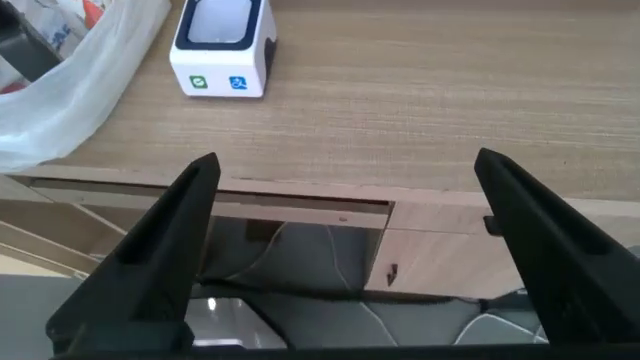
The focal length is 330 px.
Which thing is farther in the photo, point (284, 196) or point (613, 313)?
point (284, 196)

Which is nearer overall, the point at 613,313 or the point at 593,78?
the point at 613,313

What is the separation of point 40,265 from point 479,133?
108.7cm

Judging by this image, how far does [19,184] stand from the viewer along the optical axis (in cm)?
45.7

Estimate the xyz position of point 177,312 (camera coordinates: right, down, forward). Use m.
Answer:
(-0.037, 0.035, 0.084)

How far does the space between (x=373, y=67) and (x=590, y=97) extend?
25.9 centimetres

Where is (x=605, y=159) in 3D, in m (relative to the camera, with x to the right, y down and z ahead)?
(0.307, -0.020, 0.347)

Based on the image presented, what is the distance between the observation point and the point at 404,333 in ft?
3.23

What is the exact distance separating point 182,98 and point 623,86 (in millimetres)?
534

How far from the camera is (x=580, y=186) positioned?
33.2cm

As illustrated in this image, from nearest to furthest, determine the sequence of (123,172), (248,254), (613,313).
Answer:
(613,313)
(123,172)
(248,254)

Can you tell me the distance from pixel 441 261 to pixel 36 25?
0.73 meters

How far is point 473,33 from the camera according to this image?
44.4 centimetres

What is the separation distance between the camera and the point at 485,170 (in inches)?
4.53

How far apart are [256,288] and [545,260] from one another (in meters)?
0.98

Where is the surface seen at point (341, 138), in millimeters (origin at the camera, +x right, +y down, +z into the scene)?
(25, -44, 360)

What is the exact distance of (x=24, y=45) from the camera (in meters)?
0.32

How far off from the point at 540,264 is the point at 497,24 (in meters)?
0.48

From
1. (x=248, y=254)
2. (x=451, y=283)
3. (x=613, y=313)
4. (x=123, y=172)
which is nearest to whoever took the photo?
(x=613, y=313)

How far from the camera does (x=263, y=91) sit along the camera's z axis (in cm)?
39.5

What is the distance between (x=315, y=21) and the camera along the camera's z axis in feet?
1.52

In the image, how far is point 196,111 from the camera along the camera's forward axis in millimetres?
382

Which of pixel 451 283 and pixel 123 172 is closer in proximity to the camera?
pixel 123 172
